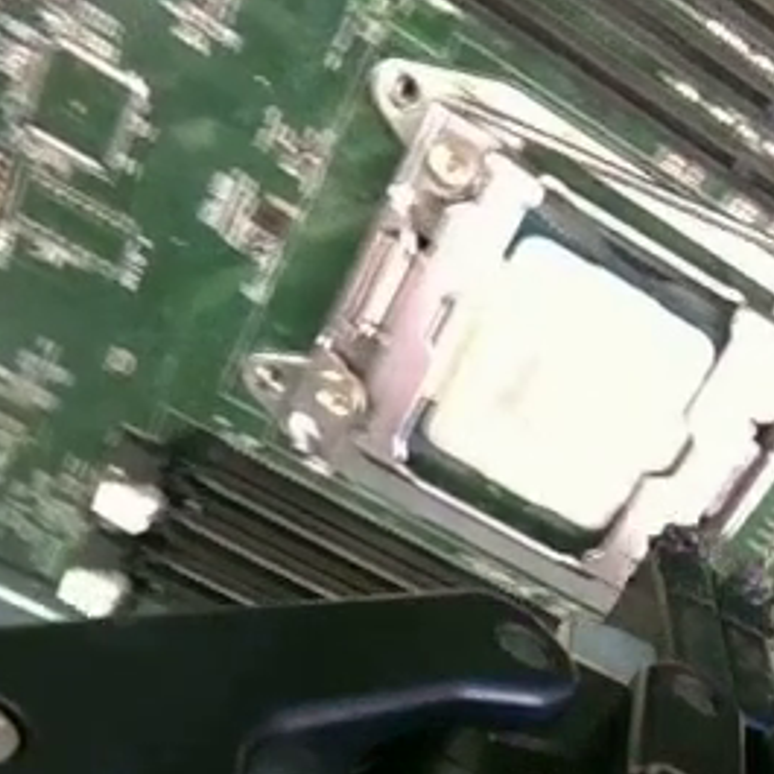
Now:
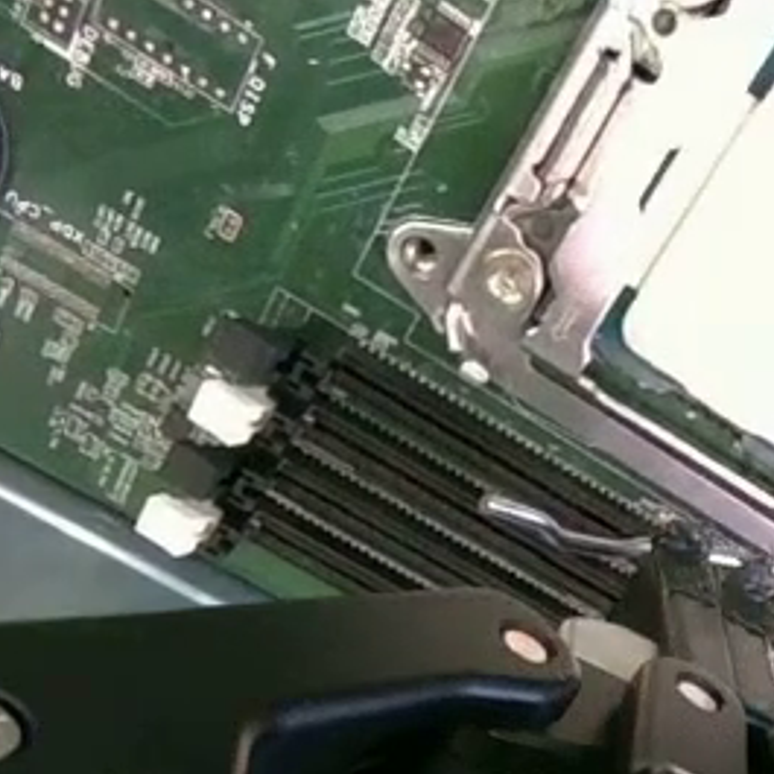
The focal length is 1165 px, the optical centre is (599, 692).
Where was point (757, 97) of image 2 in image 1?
[506, 259]
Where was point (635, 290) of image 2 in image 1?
[433, 401]
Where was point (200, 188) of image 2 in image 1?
[97, 335]
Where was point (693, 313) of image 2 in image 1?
[482, 416]
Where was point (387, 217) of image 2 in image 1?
[241, 351]
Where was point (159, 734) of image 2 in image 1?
on the gripper
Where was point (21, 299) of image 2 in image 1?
out of view
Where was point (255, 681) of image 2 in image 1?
on the gripper
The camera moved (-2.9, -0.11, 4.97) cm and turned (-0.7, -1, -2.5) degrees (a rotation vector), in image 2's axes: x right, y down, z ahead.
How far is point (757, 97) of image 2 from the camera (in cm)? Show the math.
Same point in image 1: (506, 259)
Lens distortion: small
Without the rotation = (506, 259) rotated by (0.7, 1, 2.5) degrees = (545, 240)
Disparity in x = 545 − 757 = -212 px
Pixels from centre = 545 − 599 = -54 px
Depth = (focal length × move right − pixels from centre × move ahead) / disparity = (1165 × (-2.9) − (-54) × 4.97) / (-212) = (-3378.5 − (-268.38)) / (-212) = -3110.12 / (-212) = 14.7 cm
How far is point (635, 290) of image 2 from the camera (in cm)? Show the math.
Same point in image 1: (433, 401)
Lens distortion: small
Without the rotation = (433, 401) rotated by (0.7, 1, 2.5) degrees = (466, 380)
Disparity in x = 466 − 635 = -169 px
Pixels from centre = 466 − 599 = -133 px
Depth = (focal length × move right − pixels from centre × move ahead) / disparity = (1165 × (-2.9) − (-133) × 4.97) / (-169) = (-3378.5 − (-661.01)) / (-169) = -2717.49 / (-169) = 16.1 cm
